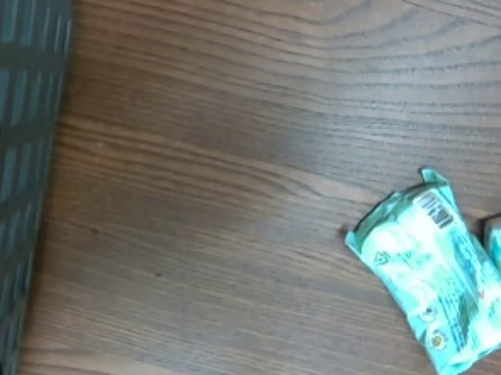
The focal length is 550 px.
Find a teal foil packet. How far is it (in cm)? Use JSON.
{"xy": [413, 243], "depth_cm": 35.7}
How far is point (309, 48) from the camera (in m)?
0.364
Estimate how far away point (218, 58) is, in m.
0.365
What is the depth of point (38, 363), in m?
0.397
